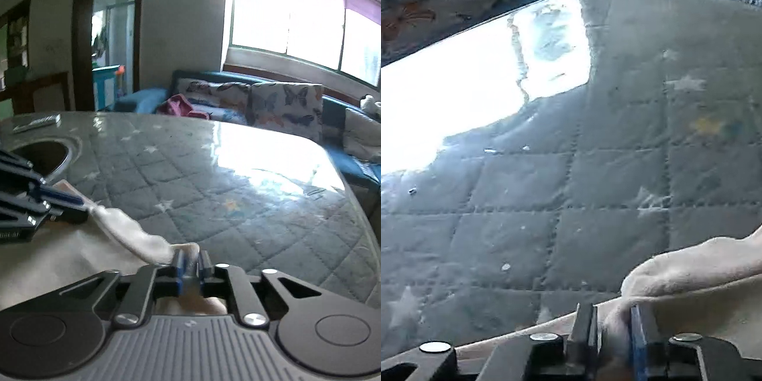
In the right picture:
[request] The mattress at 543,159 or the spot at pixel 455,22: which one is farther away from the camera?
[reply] Probably the spot at pixel 455,22.
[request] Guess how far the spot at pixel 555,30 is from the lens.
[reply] The camera is 46.5 cm from the spot at pixel 555,30.
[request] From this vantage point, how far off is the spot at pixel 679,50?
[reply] It's 38.9 cm away.
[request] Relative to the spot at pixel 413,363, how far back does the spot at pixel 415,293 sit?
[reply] 13.4 cm behind.
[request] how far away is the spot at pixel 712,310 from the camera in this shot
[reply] Its depth is about 17.0 cm.
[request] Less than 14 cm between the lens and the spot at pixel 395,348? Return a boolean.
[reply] false
